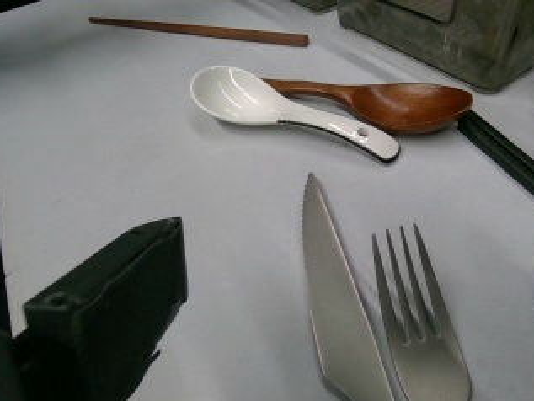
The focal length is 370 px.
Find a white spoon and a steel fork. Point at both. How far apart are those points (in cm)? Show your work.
White spoon: pixel (233, 95), depth: about 22.7 cm
Steel fork: pixel (432, 368), depth: about 12.3 cm
Offset in the image plane: about 15.4 cm
Depth offset = 22.7 - 12.3 = 10.4 cm
Total distance = sqrt(offset in the image plane^2 + depth offset^2) = sqrt(15.4^2 + 10.4^2) = 18.6 cm
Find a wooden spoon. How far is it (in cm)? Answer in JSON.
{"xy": [411, 108], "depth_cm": 19.4}
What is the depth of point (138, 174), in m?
0.210
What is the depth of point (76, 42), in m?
0.348
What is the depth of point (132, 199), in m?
0.198
